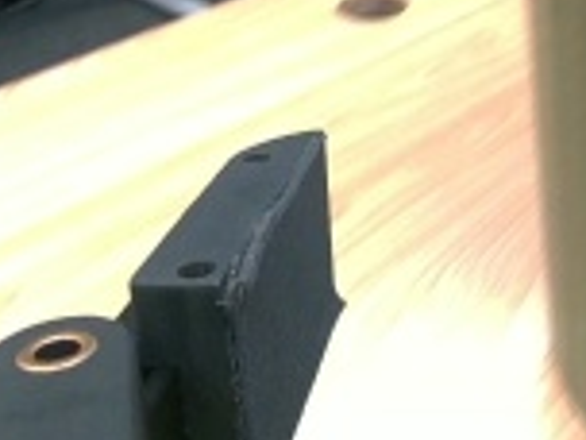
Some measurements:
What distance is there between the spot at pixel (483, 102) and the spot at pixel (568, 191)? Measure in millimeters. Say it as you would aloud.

Two hundred thirty-eight millimetres

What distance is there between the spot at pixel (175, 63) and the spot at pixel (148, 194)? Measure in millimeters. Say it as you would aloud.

One hundred thirty-five millimetres

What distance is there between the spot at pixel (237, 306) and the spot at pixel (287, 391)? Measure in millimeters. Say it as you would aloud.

Nineteen millimetres

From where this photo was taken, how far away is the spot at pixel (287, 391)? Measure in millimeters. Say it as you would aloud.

Ninety-two millimetres

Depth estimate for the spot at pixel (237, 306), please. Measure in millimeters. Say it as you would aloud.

Seventy-seven millimetres

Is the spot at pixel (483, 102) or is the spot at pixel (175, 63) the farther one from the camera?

The spot at pixel (175, 63)

